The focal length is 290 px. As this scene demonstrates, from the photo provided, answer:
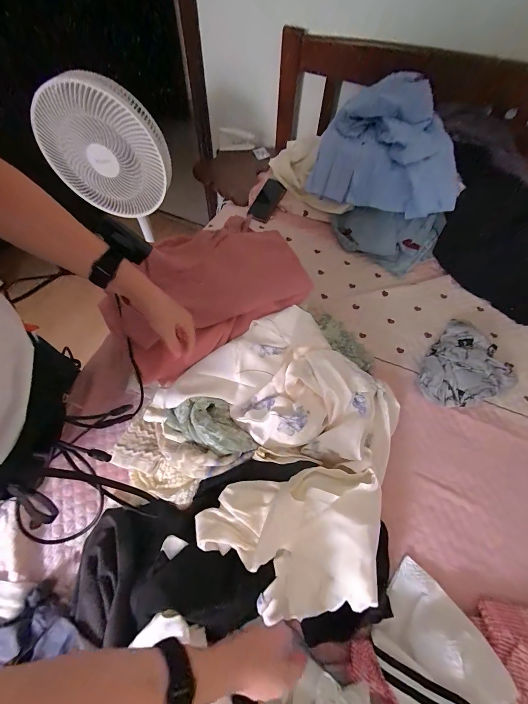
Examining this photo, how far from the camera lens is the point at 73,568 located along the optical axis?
0.492 m

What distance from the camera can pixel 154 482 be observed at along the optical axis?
0.528 metres

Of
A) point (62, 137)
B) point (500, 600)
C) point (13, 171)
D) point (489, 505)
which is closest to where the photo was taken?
point (13, 171)

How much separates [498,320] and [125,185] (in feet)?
3.775

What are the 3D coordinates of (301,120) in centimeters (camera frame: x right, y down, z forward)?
(13.5, -82.9, 103.0)

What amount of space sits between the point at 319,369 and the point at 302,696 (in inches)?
19.08

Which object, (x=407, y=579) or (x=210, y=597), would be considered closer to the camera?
(x=210, y=597)

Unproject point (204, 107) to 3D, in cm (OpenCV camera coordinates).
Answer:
(-24.3, -99.1, 116.4)

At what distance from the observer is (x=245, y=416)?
1.801 feet

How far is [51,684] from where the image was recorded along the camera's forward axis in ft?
0.689

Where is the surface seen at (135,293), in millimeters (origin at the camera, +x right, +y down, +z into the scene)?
(-188, -86, 420)

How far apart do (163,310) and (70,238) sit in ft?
0.469

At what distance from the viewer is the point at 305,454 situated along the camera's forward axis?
0.545 meters

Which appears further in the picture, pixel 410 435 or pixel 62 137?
pixel 62 137

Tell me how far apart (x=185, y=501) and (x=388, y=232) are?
0.918 m

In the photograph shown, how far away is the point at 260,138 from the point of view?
124.7 centimetres

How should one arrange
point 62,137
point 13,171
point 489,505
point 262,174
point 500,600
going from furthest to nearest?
point 262,174 → point 62,137 → point 489,505 → point 500,600 → point 13,171

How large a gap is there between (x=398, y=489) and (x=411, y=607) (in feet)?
0.598

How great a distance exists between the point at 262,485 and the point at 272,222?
2.859 ft

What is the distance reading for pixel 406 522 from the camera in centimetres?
55.2

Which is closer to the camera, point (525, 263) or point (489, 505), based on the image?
point (489, 505)

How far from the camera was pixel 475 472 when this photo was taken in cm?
60.2

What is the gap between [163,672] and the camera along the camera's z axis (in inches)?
10.17
